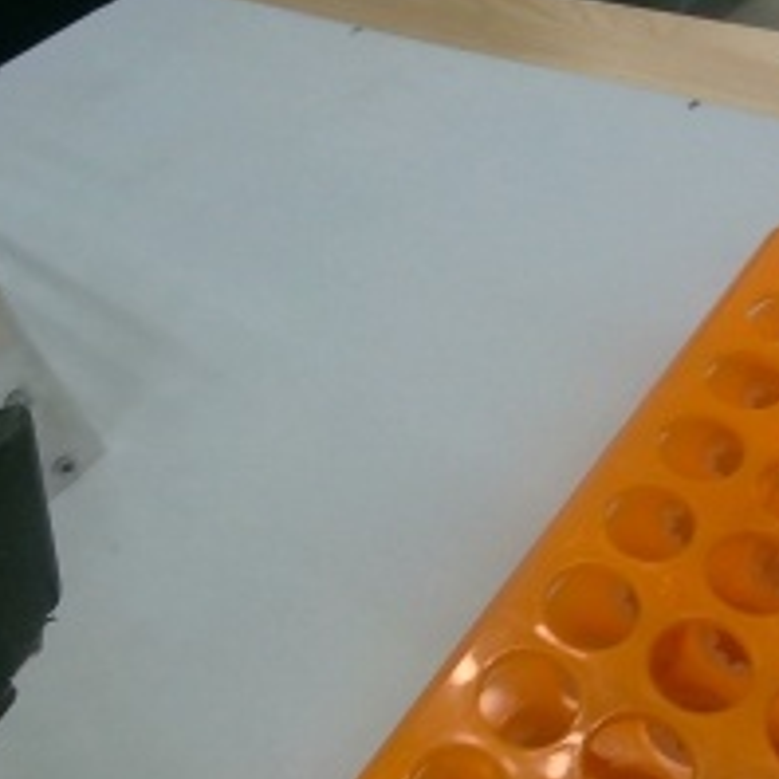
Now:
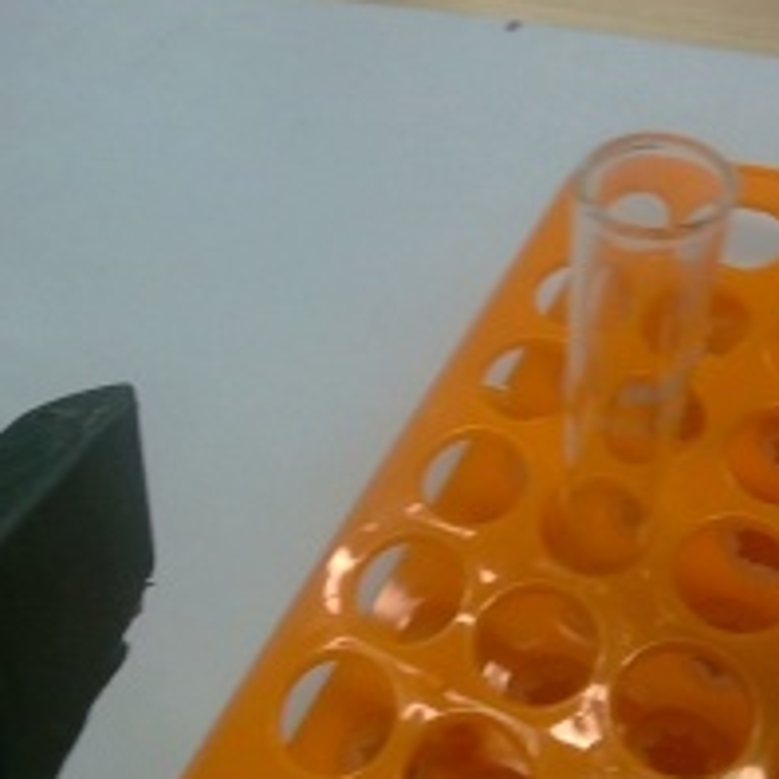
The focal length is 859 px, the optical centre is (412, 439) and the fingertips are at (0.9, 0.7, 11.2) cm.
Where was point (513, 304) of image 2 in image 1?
[730, 323]
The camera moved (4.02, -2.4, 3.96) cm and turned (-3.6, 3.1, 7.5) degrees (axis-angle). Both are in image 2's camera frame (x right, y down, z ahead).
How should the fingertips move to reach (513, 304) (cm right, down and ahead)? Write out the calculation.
Same point in image 1: (730, 323)
Lens distortion: small
Without the rotation = (730, 323) rotated by (3.6, -3.1, -7.5) degrees = (661, 233)
Shift in x = 661 − 513 = 148 px
Pixels from centre = 661 − 412 = 249 px
Depth = (focal length × move right − pixels from centre × move ahead) / shift = (859 × 4.02 − 249 × 3.96) / 148 = (3453.18 − 986.04) / 148 = 2467.14 / 148 = 16.7 cm
Right of the camera = (x − centre x) × depth / focal length = (513 − 412) × 16.7 / 859 = 2.0 cm
Down from the camera = (y − centre y) × depth / focal length = (304 − 439) × 16.7 / 859 = -2.6 cm
From the fingertips = (right, down, depth) − fingertips = (2.0, -2.6, 16.7) − (0.9, 0.7, 11.2) = (1.1, -3.3, 5.5) cm
If I closed now, would that point be between the fingertips? no
